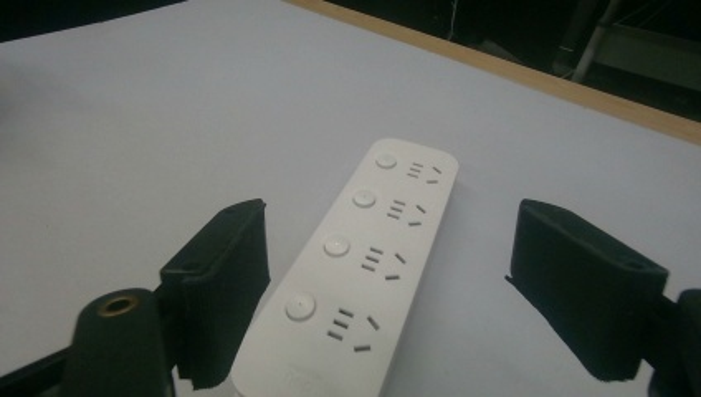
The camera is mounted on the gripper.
Quick one: depth of the surface at [526, 76]? (in inches) Tell me briefly.
Answer: 17.5 inches from the camera.
The surface at [620, 336] and the surface at [37, 321]: how much farther off is the second one? (in inches) Answer in a sentence.
Answer: The surface at [37, 321] sits 5.2 inches further back.
So how far away from us is the surface at [620, 66] in this picture? (in inches) Tell me briefly.
Answer: 52.9 inches, roughly.
What's the camera depth reading for the surface at [465, 369]? (in inches) Tell me briefly.
Answer: 7.5 inches or so.
